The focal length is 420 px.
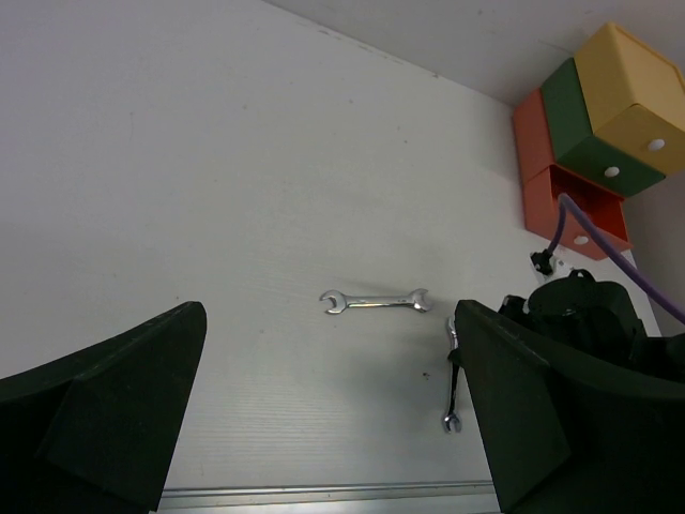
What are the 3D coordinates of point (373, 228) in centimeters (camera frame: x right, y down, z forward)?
(3.6, -4.5, 55.4)

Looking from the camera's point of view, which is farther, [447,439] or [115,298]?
[447,439]

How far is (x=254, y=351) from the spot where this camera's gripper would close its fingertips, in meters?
0.295

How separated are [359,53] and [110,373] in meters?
0.721

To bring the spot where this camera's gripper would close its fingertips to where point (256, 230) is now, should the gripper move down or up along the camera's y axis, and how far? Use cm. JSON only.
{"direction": "up", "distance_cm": 5.3}

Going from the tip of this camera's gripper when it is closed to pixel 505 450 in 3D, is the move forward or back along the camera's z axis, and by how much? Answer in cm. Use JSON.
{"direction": "back", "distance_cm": 4.5}

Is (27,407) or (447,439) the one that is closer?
(27,407)

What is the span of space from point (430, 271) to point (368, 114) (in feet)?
0.875

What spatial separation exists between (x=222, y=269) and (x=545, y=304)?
313 mm

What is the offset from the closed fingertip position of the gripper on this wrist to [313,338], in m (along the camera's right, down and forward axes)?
(-0.029, 0.066, 0.305)

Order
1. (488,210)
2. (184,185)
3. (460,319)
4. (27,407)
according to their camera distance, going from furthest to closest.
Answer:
1. (488,210)
2. (184,185)
3. (460,319)
4. (27,407)

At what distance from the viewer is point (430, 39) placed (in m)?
0.723

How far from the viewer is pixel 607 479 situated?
6.7 cm

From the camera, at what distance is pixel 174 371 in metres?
0.124

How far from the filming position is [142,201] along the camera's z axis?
438 millimetres

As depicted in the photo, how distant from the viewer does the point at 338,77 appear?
0.652 meters

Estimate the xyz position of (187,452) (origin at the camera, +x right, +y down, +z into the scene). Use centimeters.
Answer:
(-13.7, 16.5, 36.2)

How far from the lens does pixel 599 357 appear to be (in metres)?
0.314

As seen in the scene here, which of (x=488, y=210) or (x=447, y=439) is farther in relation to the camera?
(x=488, y=210)

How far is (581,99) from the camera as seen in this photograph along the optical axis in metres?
0.666

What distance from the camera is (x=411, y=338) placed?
50.6 cm

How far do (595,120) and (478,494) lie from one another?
549 mm

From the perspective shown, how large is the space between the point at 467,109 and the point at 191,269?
586mm

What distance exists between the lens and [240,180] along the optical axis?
0.499m

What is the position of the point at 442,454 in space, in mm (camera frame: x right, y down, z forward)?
(107, 212, 460)

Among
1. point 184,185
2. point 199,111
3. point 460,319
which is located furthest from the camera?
point 199,111

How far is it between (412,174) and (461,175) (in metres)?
0.101
